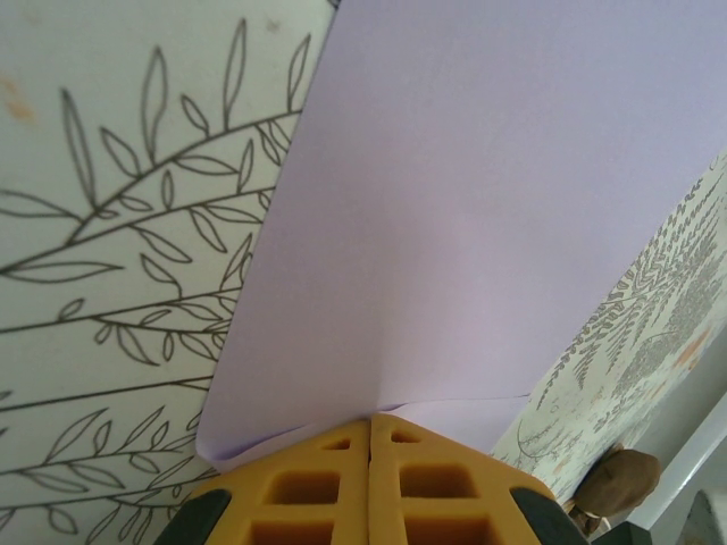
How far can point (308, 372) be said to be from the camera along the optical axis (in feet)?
0.238

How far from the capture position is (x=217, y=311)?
0.055m

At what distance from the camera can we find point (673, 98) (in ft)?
0.345

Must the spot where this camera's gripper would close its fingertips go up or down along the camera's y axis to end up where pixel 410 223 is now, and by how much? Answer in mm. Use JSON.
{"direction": "up", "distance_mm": 43}

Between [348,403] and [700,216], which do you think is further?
[700,216]

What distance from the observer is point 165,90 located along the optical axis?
0.129 ft

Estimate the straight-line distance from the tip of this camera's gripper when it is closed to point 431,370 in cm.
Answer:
2.0

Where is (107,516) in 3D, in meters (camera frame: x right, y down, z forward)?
(-0.035, 0.034, 0.061)

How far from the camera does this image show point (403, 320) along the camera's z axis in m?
0.082

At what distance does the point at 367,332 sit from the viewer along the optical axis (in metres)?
0.077

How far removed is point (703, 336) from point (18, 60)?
0.512 m

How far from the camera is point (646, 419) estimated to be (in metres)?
0.470

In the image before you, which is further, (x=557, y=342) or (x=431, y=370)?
(x=557, y=342)

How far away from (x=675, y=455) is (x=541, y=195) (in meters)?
0.704

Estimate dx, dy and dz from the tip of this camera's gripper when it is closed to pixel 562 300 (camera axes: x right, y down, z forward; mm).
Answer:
(57, -27, 35)

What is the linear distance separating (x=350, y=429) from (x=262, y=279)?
1.59 inches

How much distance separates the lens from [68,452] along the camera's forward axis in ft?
0.171

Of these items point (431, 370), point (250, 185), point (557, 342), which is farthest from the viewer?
point (557, 342)

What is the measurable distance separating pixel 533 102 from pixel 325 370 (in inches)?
2.23

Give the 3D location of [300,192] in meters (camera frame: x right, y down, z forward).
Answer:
(-0.007, -0.010, 0.054)

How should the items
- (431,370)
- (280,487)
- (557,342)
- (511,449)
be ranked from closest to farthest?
1. (280,487)
2. (431,370)
3. (557,342)
4. (511,449)

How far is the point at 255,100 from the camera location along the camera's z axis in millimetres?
45

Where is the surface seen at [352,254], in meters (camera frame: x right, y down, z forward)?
(-0.001, -0.003, 0.065)

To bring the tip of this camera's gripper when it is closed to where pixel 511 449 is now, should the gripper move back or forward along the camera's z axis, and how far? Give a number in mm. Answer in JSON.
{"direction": "forward", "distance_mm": 84}

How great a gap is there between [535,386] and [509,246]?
0.082 metres

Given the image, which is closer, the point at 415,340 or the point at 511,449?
the point at 415,340
